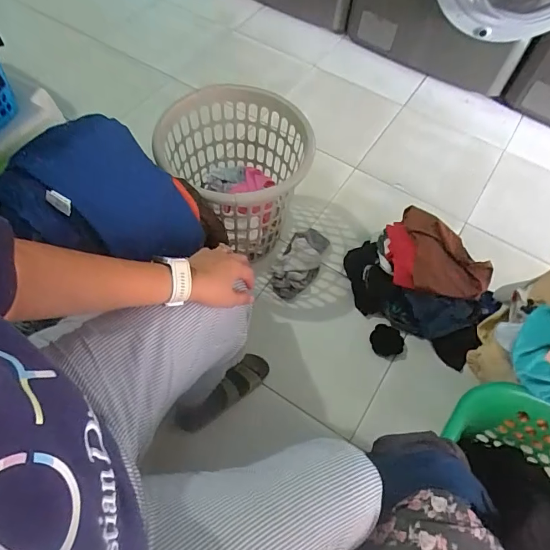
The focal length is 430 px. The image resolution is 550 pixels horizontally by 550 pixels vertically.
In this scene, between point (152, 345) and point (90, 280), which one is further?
point (152, 345)

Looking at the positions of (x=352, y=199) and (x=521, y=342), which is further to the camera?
(x=352, y=199)

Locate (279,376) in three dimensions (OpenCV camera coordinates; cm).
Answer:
(1.0, 26.1, 109.2)

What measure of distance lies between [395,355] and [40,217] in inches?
34.54

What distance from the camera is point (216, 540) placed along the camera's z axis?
443 mm

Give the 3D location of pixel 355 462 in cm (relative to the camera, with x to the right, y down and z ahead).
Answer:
(10.5, 24.5, 55.6)

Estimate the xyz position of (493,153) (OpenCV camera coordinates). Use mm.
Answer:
(747, -415, 1482)

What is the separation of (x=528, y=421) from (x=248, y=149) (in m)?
0.92

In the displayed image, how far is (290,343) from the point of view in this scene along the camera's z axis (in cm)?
114.0

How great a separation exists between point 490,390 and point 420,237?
19.00 inches

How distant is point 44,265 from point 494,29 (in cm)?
146.9

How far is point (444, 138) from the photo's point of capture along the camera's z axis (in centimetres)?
152.4

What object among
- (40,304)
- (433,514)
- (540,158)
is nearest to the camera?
(40,304)

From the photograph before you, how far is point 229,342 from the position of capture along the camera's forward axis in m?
0.68

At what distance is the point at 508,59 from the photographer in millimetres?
1489

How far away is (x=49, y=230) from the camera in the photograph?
1.873 feet

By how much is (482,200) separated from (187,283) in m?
1.15

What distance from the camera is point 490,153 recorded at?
147.9cm

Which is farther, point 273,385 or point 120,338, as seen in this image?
point 273,385

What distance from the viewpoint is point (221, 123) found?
1127mm

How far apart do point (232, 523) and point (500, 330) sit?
52.1cm

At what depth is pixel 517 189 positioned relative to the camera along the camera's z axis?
57.04 inches

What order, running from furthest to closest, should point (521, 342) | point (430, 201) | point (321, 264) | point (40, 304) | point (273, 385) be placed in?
point (430, 201) → point (321, 264) → point (273, 385) → point (521, 342) → point (40, 304)
